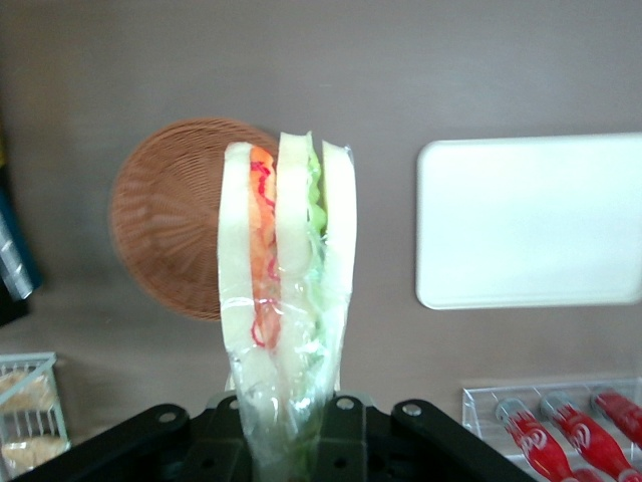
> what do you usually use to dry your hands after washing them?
A towel
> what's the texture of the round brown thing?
It has a woven, wicker-like texture.
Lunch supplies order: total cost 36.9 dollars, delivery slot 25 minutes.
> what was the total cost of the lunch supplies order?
The total cost was 36.9 dollars.
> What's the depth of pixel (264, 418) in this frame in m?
The camera is 0.112m from pixel (264, 418).
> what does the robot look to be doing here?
It's holding a wrapped sandwich in its gripper, likely to move it somewhere.
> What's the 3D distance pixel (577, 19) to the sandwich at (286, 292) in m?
It comes to 0.658m.
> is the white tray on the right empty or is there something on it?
The white tray is empty.
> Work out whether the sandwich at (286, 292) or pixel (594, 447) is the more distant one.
Pixel (594, 447), it's more distant.
